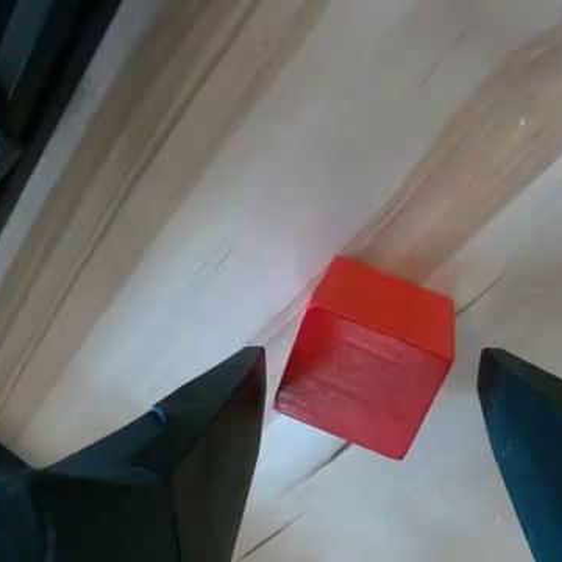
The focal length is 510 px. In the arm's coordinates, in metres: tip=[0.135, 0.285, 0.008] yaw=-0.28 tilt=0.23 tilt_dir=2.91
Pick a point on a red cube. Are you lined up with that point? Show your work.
Red cube: pixel (370, 358)
Where the gripper would land: (381, 373)
Offset right in the picture ≈ -0.001 m
Offset up in the picture ≈ 0.008 m
Picture right, in the arm's axes = (cos(yaw), sin(yaw)) = (cos(-0.28), sin(-0.28)) = (0.961, -0.276)
Picture up, in the arm's axes = (-sin(yaw), cos(yaw)) = (0.276, 0.961)
Move = offset right × picture right + offset up × picture up = -0.001 × (0.961, -0.276) + 0.008 × (0.276, 0.961) = (0.001, 0.008) m
Goal = tip + move = (0.135, 0.285) + (0.001, 0.008) = (0.136, 0.293) m
Length of the move = √(0.001² + 0.008²) = 0.008 m
Lined up (within 0.02 m)? 0.008 < 0.02, so yes
